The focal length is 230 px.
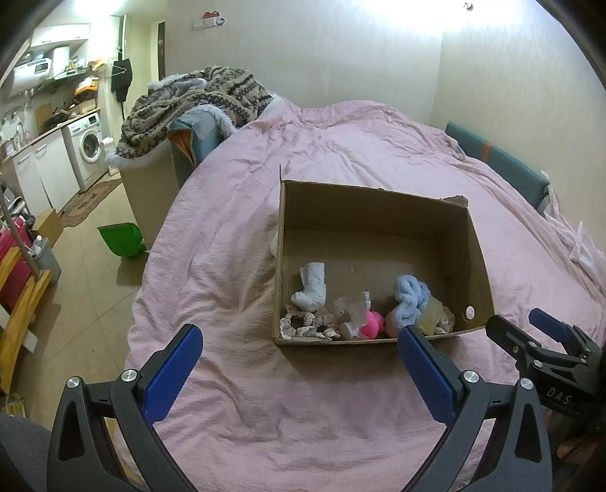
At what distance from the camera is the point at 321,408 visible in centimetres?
21.8

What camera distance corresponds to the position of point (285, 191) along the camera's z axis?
27.8 centimetres

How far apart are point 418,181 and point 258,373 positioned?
769 millimetres

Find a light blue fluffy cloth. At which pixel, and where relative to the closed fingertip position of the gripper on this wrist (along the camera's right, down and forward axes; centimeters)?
(407, 299), offset (13.4, 1.8, 13.6)

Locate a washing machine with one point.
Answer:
(85, 146)

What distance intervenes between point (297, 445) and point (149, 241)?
1.08 metres

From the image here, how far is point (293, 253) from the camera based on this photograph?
1.135 feet

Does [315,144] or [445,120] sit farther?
[445,120]

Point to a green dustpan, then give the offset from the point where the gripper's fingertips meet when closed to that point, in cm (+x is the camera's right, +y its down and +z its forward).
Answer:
(121, 238), offset (-86.3, -12.4, 75.6)

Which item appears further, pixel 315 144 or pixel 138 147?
pixel 315 144

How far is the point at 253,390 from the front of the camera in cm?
22.4

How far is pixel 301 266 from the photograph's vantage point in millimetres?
337

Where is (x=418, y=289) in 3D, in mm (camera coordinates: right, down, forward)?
(158, 43, 283)

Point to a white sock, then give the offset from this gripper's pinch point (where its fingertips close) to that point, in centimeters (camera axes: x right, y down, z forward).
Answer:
(311,288), offset (1.5, 0.4, 16.3)

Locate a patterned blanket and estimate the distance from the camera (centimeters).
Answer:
[193,102], 52.4 centimeters

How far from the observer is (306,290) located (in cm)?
29.6

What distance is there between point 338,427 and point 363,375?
0.07m

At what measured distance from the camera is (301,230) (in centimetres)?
36.3

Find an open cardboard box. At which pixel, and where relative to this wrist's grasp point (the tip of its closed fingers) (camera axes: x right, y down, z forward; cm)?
[375, 216], offset (11.0, -9.5, 19.5)

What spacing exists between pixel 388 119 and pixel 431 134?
0.982 feet

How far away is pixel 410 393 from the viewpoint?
22.8 centimetres

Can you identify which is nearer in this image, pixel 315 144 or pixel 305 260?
pixel 305 260

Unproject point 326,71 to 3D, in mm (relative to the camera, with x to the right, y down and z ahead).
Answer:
(184, -1318, 1260)
